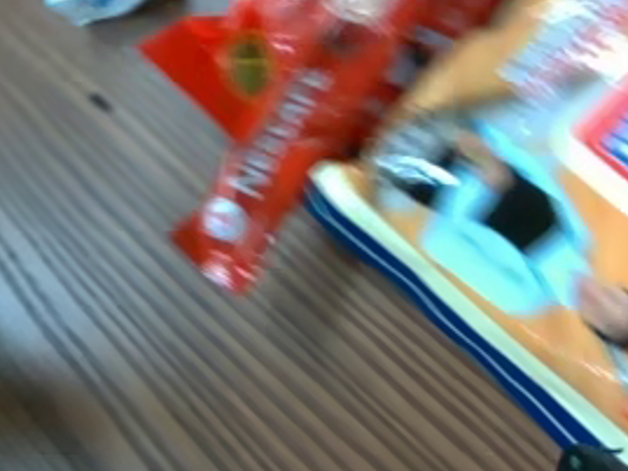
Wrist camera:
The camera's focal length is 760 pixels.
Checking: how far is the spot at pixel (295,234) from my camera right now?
295 mm
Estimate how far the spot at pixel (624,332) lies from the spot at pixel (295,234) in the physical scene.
116 mm
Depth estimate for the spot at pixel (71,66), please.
332 mm
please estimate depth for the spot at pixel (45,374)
324 mm
